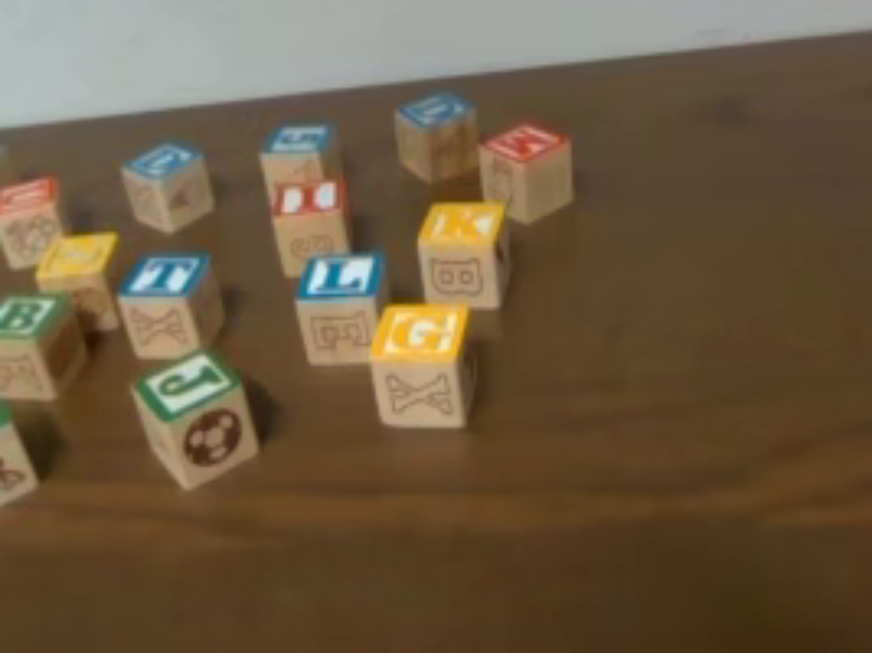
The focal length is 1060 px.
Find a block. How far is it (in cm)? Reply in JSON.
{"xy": [191, 396], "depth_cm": 34.7}
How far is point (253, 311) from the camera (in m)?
0.437
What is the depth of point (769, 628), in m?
0.273
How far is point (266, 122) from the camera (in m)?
0.593
